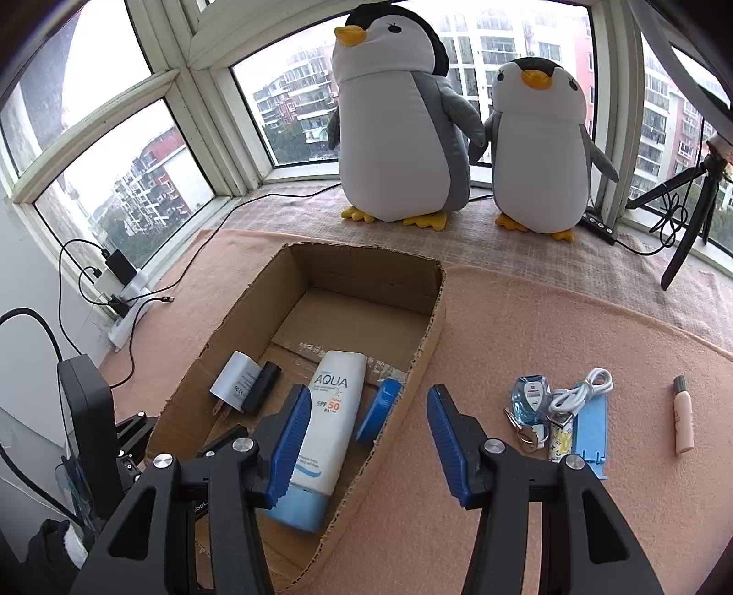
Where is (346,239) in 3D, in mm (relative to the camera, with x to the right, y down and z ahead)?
(-28, -104, 365)

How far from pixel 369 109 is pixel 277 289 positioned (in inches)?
8.85

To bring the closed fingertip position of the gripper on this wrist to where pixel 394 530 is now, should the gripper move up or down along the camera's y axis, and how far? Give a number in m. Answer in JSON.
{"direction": "down", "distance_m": 0.113}

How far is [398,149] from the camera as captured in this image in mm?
279

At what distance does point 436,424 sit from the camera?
9.8 cm

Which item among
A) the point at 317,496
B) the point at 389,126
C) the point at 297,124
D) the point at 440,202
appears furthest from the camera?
the point at 297,124

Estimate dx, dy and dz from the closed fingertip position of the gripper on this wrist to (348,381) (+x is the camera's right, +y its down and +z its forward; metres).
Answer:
(-0.015, 0.011, 0.078)

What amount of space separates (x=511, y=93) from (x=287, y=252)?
0.288 metres

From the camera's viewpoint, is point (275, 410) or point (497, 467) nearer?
point (497, 467)

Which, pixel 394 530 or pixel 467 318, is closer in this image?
pixel 394 530

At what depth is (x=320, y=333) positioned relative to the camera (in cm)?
27.1

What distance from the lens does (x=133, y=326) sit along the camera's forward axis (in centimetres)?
38.2

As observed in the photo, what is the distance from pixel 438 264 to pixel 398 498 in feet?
0.573

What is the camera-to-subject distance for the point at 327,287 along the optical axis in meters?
0.300

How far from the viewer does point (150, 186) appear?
426mm

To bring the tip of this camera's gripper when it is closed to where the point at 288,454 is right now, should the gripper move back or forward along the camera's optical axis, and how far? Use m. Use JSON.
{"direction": "back", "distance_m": 0.049}

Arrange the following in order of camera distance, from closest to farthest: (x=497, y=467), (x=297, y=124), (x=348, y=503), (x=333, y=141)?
(x=497, y=467)
(x=348, y=503)
(x=333, y=141)
(x=297, y=124)

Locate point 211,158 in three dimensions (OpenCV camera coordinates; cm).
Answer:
(-35.4, -36.0, 49.4)

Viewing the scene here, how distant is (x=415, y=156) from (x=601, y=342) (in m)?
0.275

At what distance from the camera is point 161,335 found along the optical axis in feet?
1.147

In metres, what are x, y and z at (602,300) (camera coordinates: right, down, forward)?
(0.236, -0.017, 0.212)

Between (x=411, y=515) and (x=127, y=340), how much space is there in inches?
20.51

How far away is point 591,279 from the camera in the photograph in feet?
0.777

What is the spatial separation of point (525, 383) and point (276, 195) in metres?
0.548

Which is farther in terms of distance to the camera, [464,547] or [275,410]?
[275,410]

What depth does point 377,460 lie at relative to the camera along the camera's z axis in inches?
6.25

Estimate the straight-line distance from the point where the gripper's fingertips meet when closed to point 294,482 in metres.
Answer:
0.091
